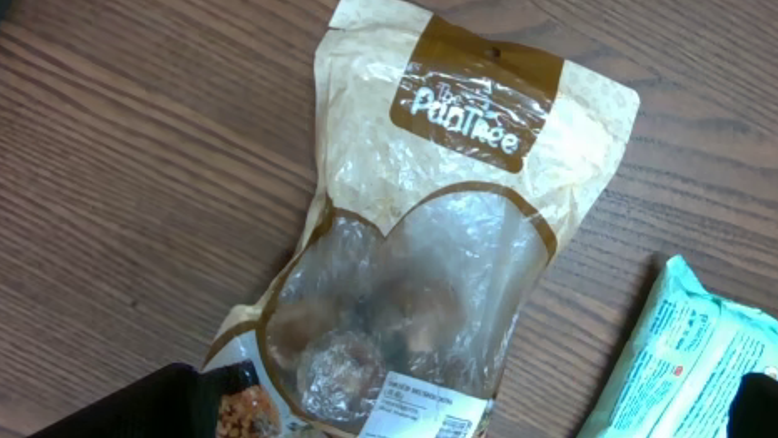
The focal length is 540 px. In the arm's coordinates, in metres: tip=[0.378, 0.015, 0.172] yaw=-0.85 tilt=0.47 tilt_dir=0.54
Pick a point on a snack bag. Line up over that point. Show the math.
Snack bag: pixel (433, 238)
Where the gripper would land: (434, 283)
Gap right in the picture ≈ -0.001 m
Gap up in the picture ≈ 0.020 m
Picture right, in the arm's axes = (cos(yaw), sin(yaw)) = (cos(-0.85), sin(-0.85)) = (0.660, -0.751)
Picture up, in the arm's axes = (-sin(yaw), cos(yaw)) = (0.751, 0.660)
Move = gap right × picture right + gap up × picture up = -0.001 × (0.660, -0.751) + 0.020 × (0.751, 0.660) = (0.014, 0.014) m
Goal = tip + move = (0.378, 0.015) + (0.014, 0.014) = (0.392, 0.029) m
Length of the move = √(0.014² + 0.014²) = 0.01980 m
Already lined up (within 0.02 m)? 0.01980 < 0.02, so yes
